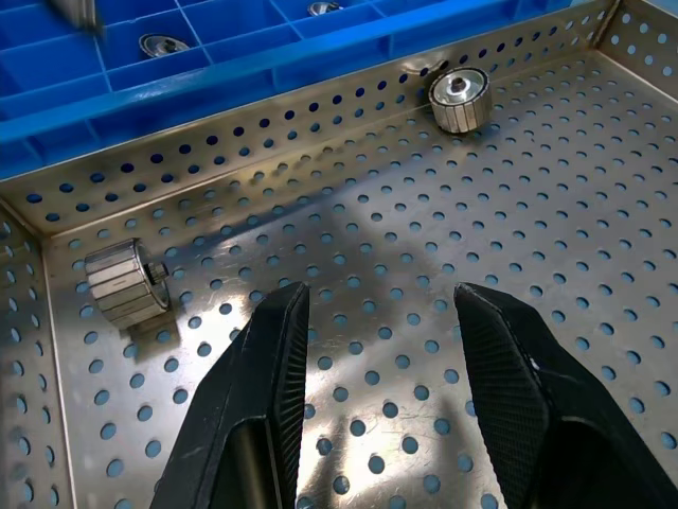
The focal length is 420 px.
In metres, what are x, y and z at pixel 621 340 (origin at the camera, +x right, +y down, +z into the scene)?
(0.124, 0.036, 0.178)

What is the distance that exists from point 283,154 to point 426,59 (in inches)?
4.02

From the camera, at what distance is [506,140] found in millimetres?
252

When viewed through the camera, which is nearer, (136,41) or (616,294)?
(616,294)

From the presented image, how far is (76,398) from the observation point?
0.171m

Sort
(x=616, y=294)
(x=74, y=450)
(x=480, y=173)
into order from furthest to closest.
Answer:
(x=480, y=173), (x=616, y=294), (x=74, y=450)

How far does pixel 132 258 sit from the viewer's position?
17.1 cm

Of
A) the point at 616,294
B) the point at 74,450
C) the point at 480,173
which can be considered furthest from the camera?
the point at 480,173

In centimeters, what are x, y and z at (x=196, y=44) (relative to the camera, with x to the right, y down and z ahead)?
(-9.2, -14.2, 27.4)

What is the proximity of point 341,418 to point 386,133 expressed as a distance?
17.0 centimetres

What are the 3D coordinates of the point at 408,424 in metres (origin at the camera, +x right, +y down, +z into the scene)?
(0.029, 0.065, 0.161)

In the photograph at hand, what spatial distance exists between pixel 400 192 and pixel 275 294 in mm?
153

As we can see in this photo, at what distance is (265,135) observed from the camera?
232mm

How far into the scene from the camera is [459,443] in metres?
0.156

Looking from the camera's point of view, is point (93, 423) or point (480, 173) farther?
point (480, 173)

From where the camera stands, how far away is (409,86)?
255 millimetres

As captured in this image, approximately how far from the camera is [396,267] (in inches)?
7.92

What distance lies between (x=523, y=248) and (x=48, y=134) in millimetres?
229

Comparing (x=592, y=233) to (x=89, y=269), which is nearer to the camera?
(x=89, y=269)

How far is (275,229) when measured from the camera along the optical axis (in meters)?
0.217

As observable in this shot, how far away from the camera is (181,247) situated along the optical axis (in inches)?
8.37

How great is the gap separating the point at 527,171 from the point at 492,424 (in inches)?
7.52

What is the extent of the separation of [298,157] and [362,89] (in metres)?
0.054
